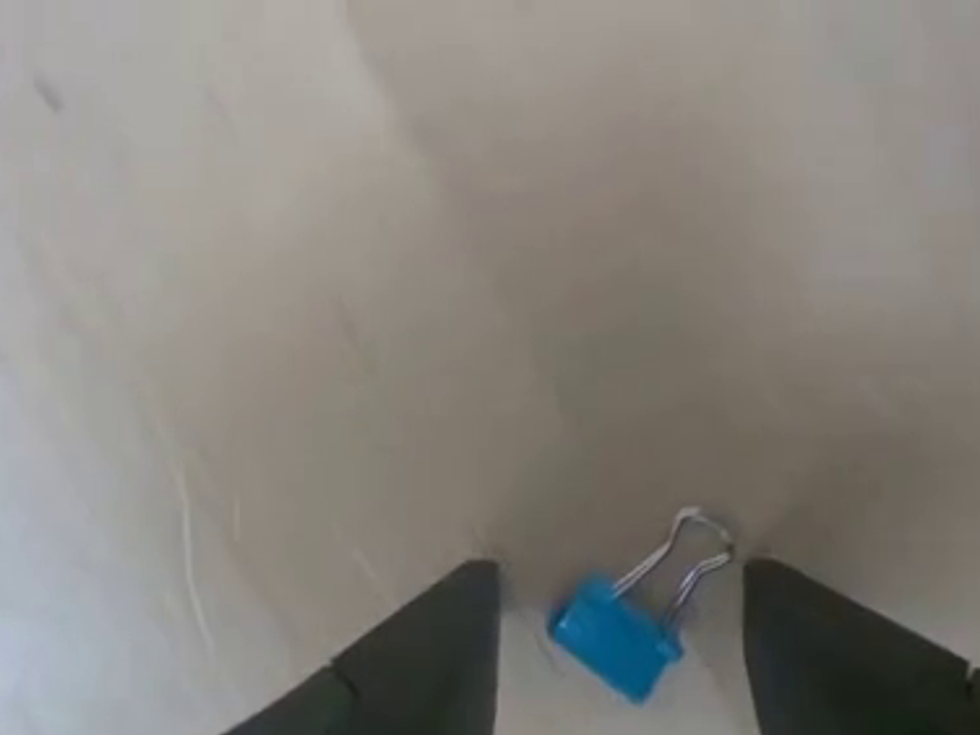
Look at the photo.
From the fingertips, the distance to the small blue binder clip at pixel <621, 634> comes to 1 cm.
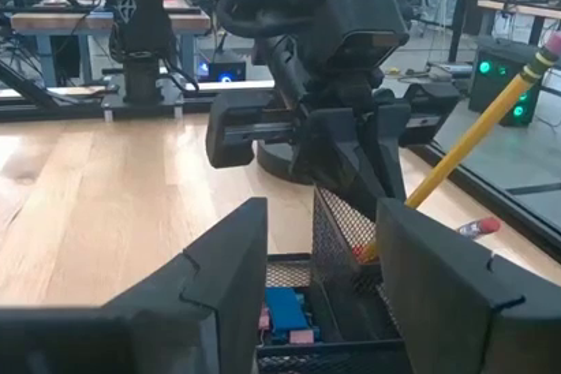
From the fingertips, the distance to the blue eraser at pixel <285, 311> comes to 22 cm.
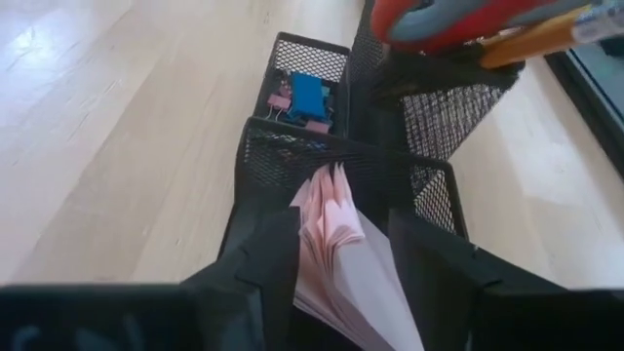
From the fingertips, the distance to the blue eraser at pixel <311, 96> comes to 13 cm.
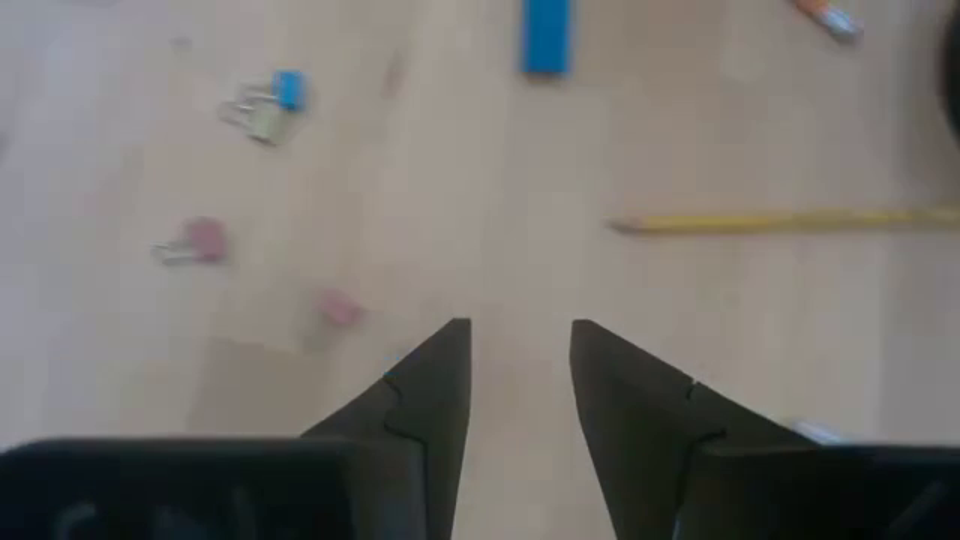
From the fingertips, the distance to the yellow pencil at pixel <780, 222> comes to 16 cm.
